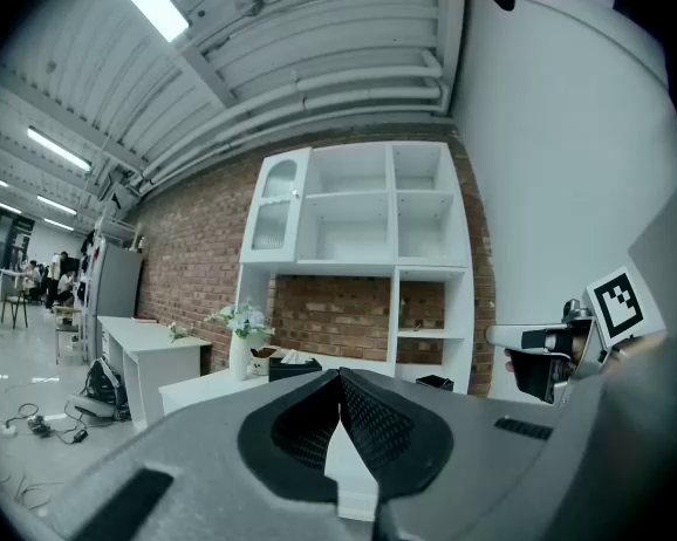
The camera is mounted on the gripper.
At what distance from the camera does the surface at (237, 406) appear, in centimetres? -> Its depth is about 5.6 centimetres.
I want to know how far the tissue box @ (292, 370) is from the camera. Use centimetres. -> Its depth is about 55.2 centimetres.
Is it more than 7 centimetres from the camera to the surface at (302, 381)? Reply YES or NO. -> YES.
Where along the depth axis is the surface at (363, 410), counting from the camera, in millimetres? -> Close to 74 millimetres.
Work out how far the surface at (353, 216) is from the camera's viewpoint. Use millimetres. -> 917 millimetres, roughly.
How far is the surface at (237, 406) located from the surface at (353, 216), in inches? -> My estimate is 36.8 inches.
